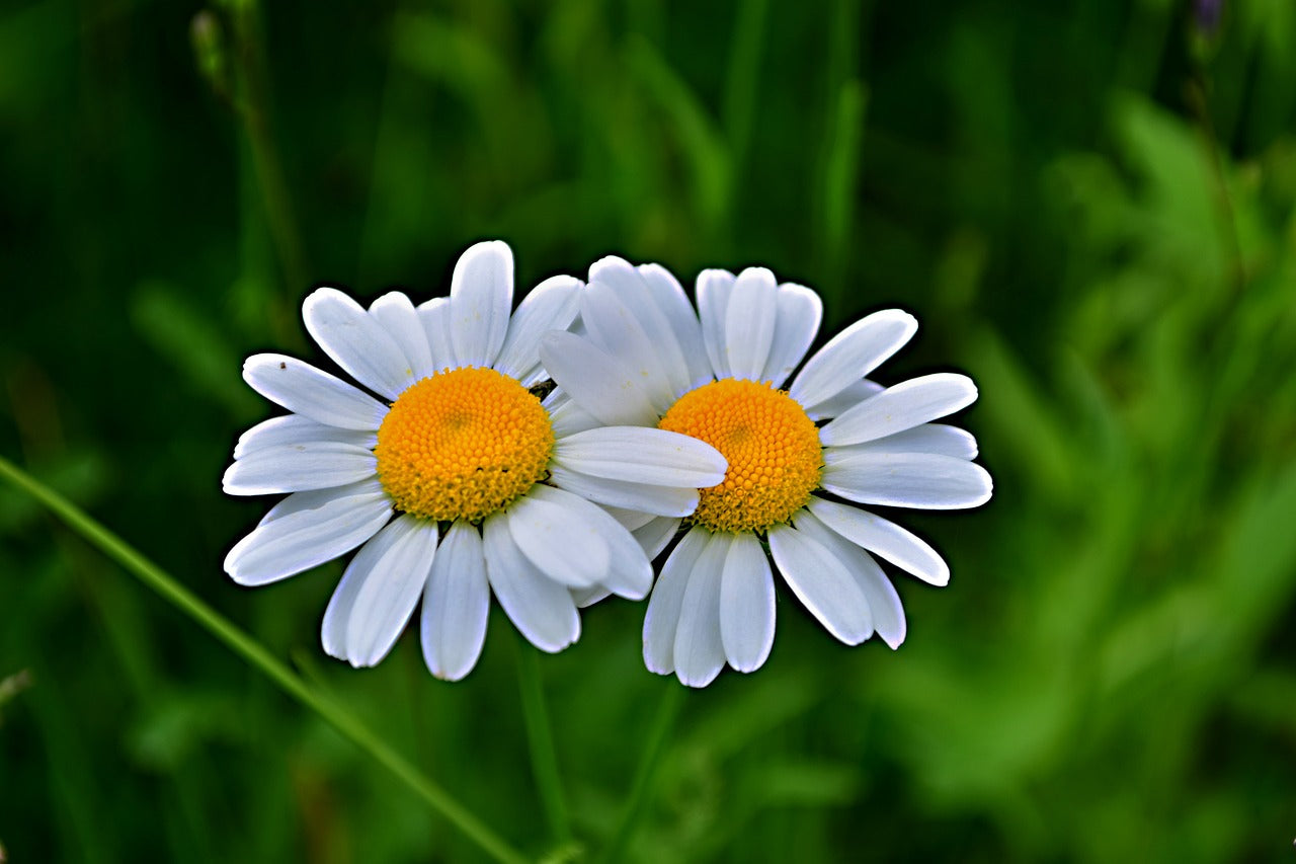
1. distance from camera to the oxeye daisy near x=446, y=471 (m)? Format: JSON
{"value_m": 0.209}
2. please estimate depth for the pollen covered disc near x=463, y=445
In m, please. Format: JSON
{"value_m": 0.208}
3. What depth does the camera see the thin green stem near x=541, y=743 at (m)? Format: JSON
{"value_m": 0.224}
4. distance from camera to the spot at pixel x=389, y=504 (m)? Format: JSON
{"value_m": 0.212}
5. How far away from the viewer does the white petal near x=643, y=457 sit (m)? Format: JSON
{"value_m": 0.204}
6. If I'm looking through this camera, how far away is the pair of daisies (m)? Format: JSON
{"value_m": 0.207}
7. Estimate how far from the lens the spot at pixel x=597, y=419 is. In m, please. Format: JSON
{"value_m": 0.213}
